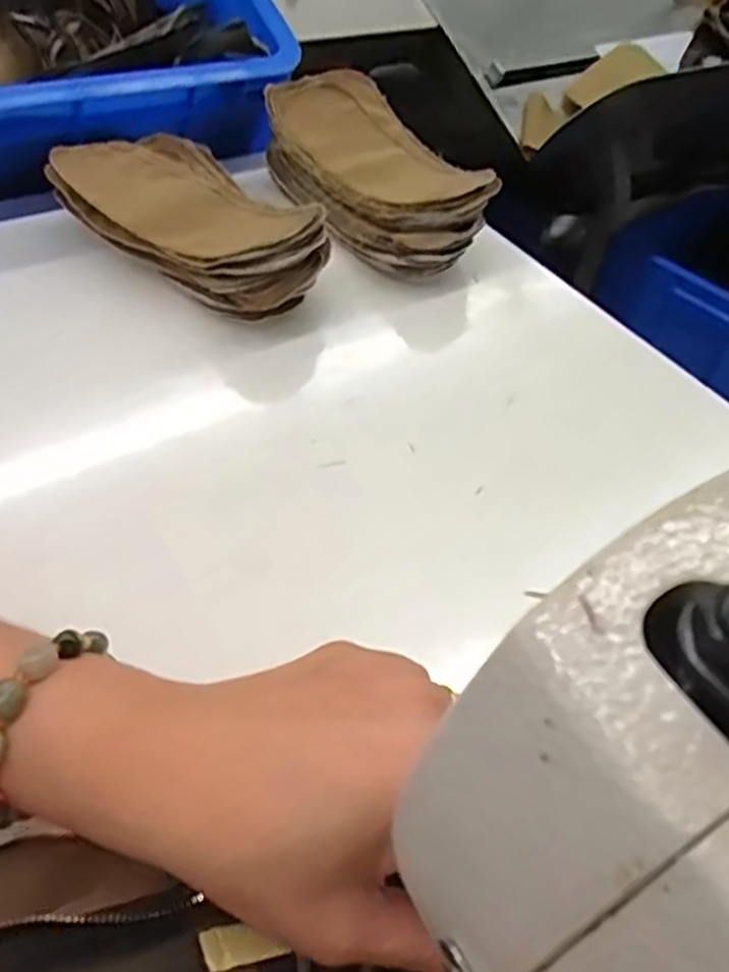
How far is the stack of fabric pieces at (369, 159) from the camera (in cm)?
55.6
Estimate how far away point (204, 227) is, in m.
0.471
